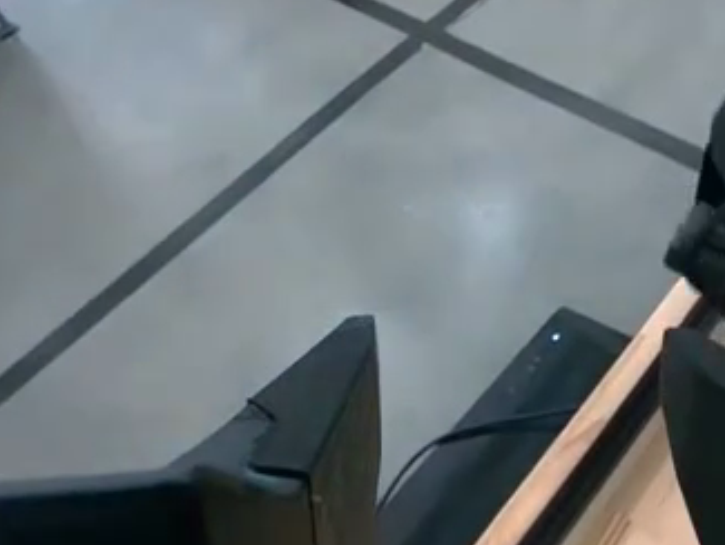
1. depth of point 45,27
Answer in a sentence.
Point 45,27 is at a depth of 270.2 centimetres.
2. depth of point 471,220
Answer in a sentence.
Point 471,220 is at a depth of 174.3 centimetres.
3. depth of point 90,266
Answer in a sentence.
Point 90,266 is at a depth of 199.5 centimetres.
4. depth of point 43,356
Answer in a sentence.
Point 43,356 is at a depth of 186.0 centimetres.
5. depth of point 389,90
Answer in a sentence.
Point 389,90 is at a depth of 209.7 centimetres.
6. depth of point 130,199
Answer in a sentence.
Point 130,199 is at a depth of 210.5 centimetres.
